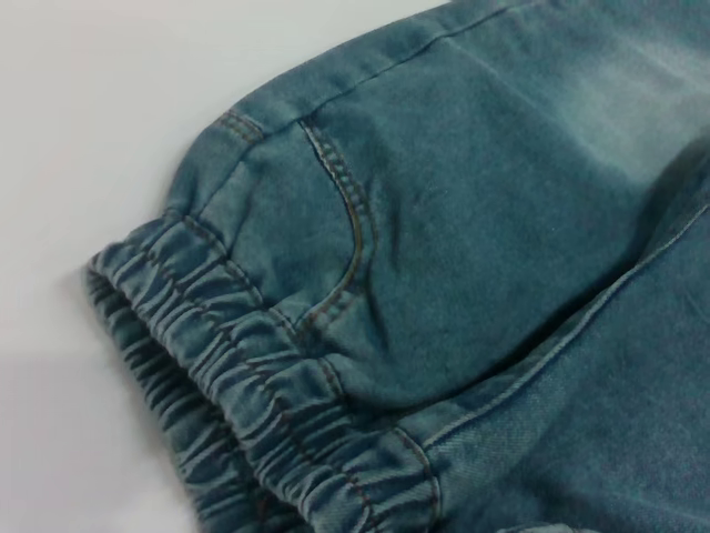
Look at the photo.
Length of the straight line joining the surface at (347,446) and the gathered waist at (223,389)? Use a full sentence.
The surface at (347,446) and the gathered waist at (223,389) are 49 mm apart.
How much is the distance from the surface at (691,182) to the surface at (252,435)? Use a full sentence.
Between the surface at (691,182) and the surface at (252,435), the distance is 286 mm.
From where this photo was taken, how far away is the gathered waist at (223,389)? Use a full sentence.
The distance from the camera to the gathered waist at (223,389) is 244 mm.
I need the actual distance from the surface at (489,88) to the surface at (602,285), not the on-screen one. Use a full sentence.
Taking depth into account, the surface at (489,88) and the surface at (602,285) are 126 mm apart.
